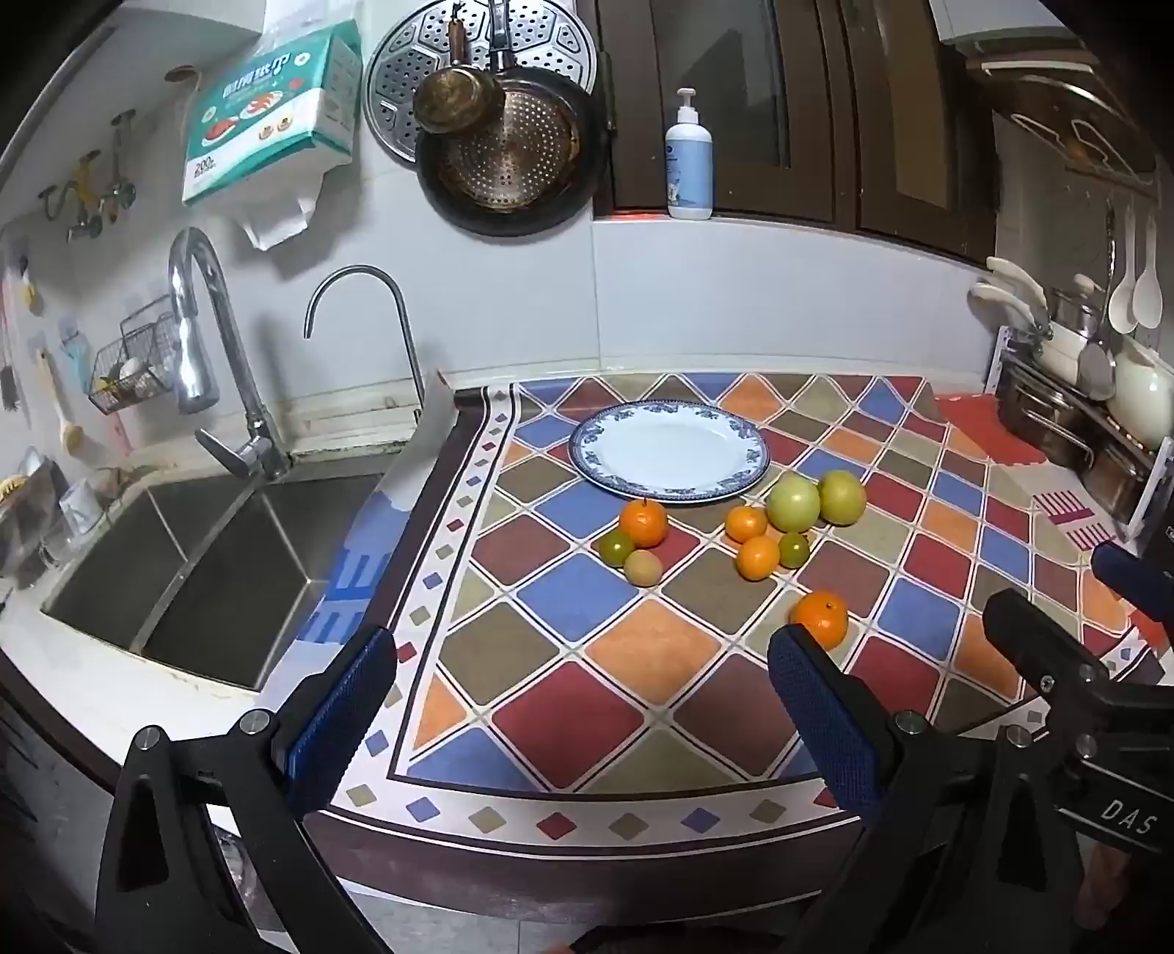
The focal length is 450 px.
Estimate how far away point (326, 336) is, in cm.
55.4
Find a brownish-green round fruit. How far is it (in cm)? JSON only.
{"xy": [613, 544], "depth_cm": 34.4}
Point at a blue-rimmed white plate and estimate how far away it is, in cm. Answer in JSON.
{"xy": [670, 452], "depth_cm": 48.8}
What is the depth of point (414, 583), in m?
0.353
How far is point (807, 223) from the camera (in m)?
0.517
